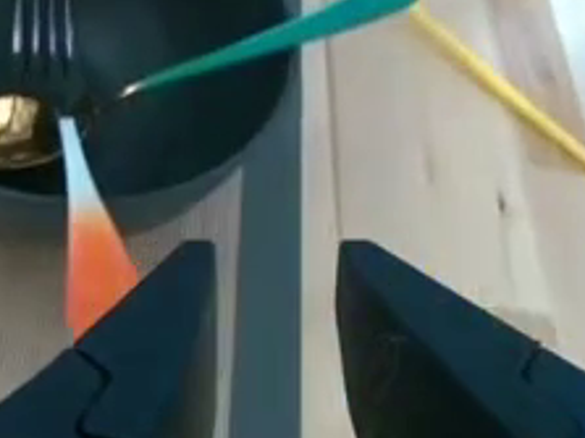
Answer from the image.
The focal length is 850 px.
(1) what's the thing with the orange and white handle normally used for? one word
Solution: Eating
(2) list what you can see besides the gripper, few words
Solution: Dark bowl, fork, spoon, yellow stick, wooden surface
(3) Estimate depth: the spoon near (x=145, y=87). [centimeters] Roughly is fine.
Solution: 31 cm
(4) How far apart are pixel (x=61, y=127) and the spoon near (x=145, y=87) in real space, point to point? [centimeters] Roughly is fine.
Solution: 4 cm
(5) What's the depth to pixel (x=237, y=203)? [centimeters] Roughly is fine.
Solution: 33 cm
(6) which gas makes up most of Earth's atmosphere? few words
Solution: Nitrogen, about 78%
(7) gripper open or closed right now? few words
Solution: It's open
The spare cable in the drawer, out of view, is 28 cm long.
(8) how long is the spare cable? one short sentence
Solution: The spare cable is 28 cm long.
